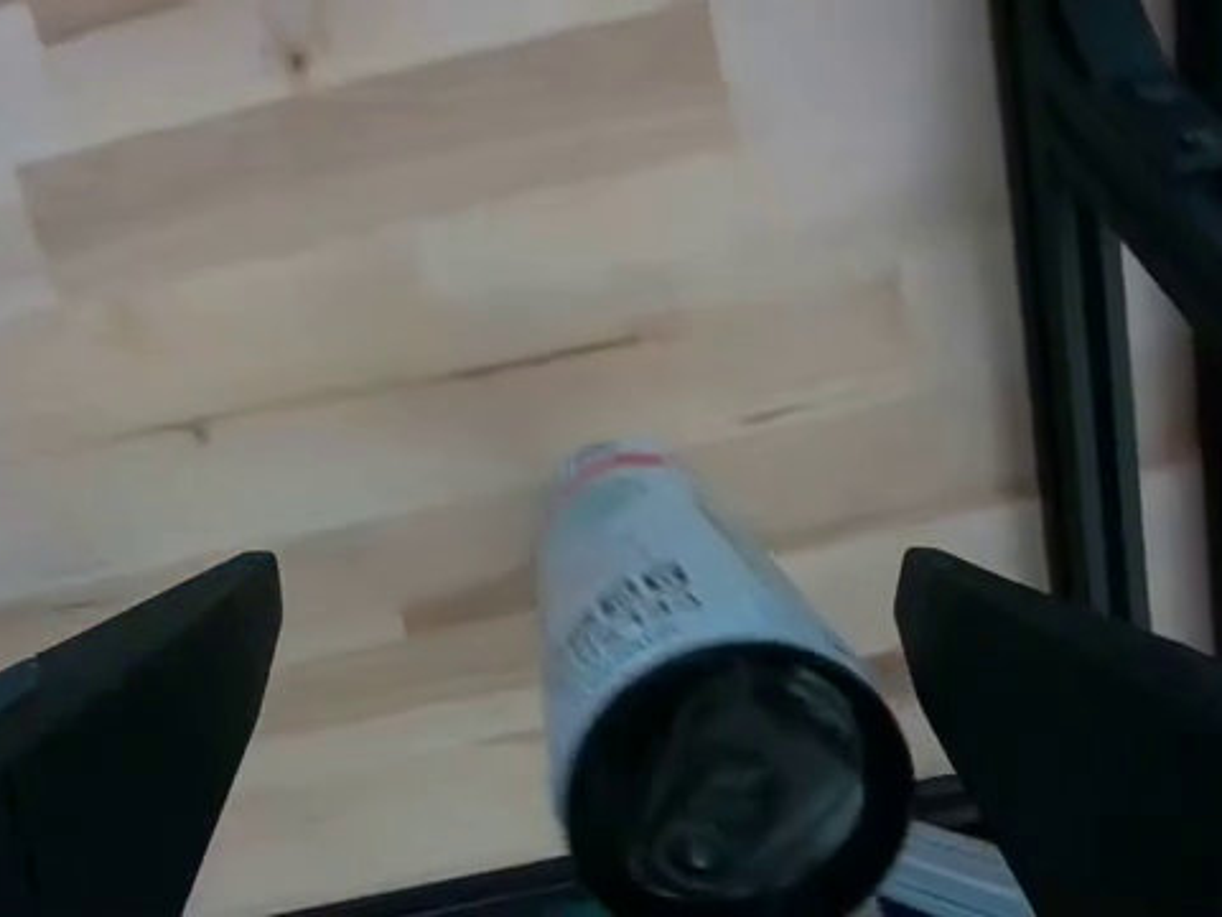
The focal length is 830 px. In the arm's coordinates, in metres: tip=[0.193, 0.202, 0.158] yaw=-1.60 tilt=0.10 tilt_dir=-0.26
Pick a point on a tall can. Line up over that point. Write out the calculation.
Tall can: pixel (706, 701)
Spot straight below the gripper: (545, 379)
Offset right in the image ~ 0.019 m
Offset up in the image ~ -0.024 m
Image right, in the arm's axes = (cos(yaw), sin(yaw)) = (cos(-1.60), sin(-1.60)) = (-0.029, -1.000)
Image up, in the arm's axes = (-sin(yaw), cos(yaw)) = (1.000, -0.029)
Move = offset right * image right + offset up * image up = 0.019 * (-0.029, -1.000) + (-0.024) * (1.000, -0.029) = (-0.025, -0.018) m
New position = tip + move = (0.193, 0.202) + (-0.025, -0.018) = (0.168, 0.184) m
Distance to move = sqrt((-0.025)**2 + (-0.018)**2) = 0.031 m
Lined up to begin with (within 0.02 m)? 0.031 >= 0.02, so no
